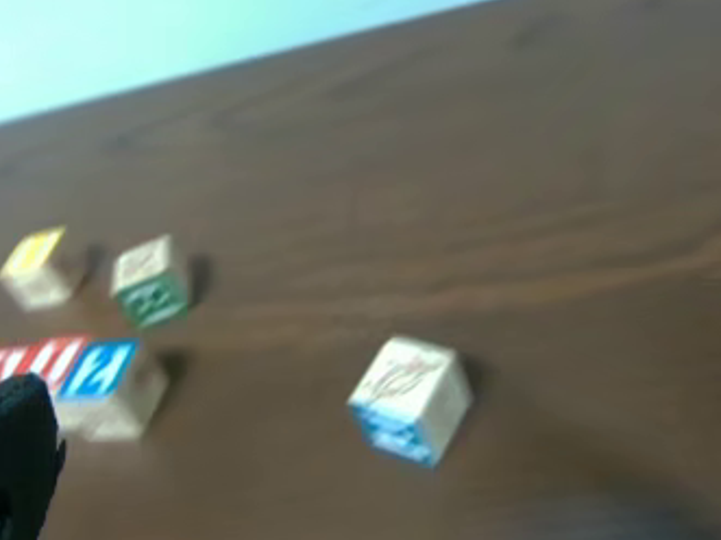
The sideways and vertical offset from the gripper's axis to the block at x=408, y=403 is 0.6 cm to the right and 10.7 cm down.
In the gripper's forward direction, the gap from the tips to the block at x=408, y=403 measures 12.0 cm.
